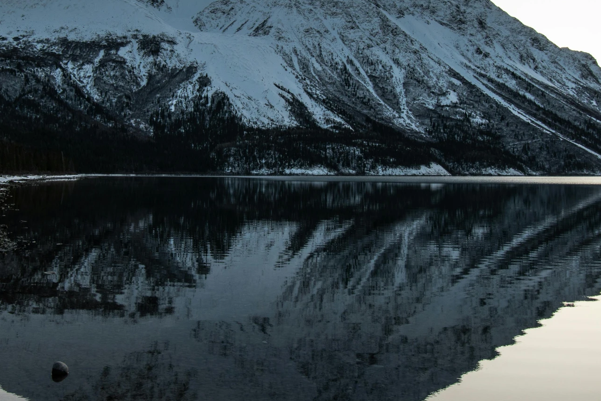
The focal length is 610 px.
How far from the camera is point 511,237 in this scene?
53006 mm

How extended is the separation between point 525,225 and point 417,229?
12.4m

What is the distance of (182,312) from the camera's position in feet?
79.9

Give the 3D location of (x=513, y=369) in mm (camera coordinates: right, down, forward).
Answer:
(6333, 5017, 19841)

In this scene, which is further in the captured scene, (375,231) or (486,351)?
(375,231)

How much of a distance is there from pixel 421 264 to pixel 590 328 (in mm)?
13911

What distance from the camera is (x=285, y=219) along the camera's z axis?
217ft

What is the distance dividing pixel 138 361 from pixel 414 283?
1750cm

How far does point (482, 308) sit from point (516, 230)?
108ft

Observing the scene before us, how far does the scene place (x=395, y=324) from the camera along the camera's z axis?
24.2 metres

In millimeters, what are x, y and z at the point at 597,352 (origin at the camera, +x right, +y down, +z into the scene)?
(9729, 4942, 22094)

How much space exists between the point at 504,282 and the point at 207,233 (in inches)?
1015

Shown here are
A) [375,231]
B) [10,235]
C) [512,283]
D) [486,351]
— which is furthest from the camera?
[375,231]

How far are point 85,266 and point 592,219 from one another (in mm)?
57126

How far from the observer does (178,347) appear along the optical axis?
1990 cm

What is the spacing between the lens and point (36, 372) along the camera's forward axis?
16.5 metres

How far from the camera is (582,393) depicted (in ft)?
59.4

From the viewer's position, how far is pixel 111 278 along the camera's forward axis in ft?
98.8

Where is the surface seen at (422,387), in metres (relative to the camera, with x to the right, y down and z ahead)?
(3.30, 5.09, 17.97)

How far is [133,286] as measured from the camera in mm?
28898

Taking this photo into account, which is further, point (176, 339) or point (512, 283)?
point (512, 283)

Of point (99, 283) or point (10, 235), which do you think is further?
point (10, 235)

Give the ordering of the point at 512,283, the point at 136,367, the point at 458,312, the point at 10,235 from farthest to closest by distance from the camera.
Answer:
the point at 10,235
the point at 512,283
the point at 458,312
the point at 136,367
